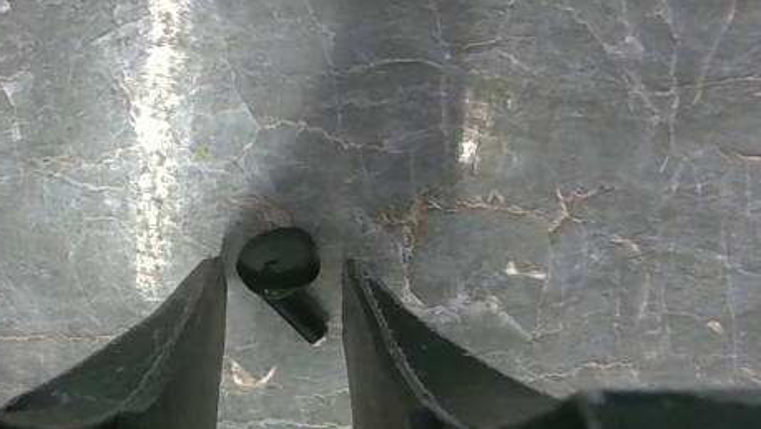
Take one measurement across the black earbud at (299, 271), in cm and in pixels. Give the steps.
Real span ≈ 1.7 cm
Endpoints: (270, 305), (317, 253)
Span in the image = √((317 − 270)² + (305 − 253)²) = 70 px
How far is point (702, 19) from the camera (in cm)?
12.4
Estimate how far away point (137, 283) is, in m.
0.160
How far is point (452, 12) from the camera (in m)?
0.129
